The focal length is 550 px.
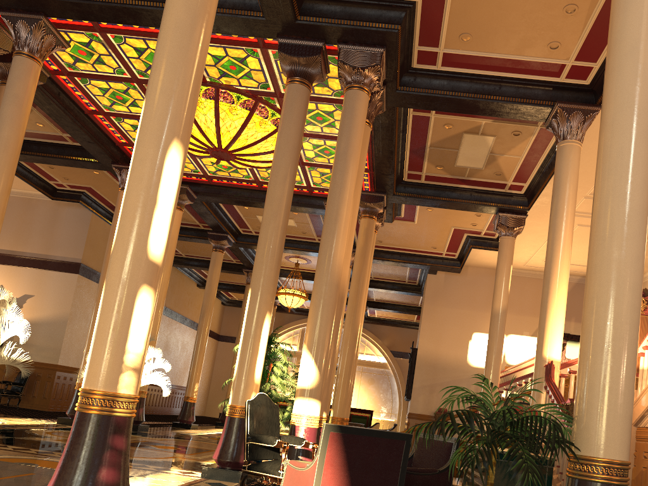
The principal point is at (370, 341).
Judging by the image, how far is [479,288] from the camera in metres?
17.9

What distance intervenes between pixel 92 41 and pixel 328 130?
4043 millimetres

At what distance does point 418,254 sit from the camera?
670 inches

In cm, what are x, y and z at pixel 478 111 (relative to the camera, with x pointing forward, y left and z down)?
(859, -169, -358)

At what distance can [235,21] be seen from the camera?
7.29 meters

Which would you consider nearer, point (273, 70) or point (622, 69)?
point (622, 69)

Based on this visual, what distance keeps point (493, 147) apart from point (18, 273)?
13.9m

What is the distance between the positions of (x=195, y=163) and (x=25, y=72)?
15.9 feet

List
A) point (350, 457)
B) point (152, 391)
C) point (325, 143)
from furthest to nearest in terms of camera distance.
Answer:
point (152, 391)
point (325, 143)
point (350, 457)

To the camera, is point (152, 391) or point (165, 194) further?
point (152, 391)

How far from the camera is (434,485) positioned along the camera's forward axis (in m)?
4.44

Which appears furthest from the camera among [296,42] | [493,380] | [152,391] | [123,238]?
[152,391]

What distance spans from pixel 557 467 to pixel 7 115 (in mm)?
8704

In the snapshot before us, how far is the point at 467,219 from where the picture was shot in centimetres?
1383

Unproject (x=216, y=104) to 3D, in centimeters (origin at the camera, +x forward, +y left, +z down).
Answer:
(939, 264, -404)

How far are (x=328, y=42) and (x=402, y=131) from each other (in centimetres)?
277

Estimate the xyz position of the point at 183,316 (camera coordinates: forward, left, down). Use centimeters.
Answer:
(2408, 808, -109)

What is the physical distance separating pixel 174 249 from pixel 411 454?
401 inches

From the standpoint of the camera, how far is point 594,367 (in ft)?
11.4

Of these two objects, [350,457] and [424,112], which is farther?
[424,112]

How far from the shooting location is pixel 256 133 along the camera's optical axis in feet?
32.9

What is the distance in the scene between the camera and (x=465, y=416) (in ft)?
11.1

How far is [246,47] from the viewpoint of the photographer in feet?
27.0
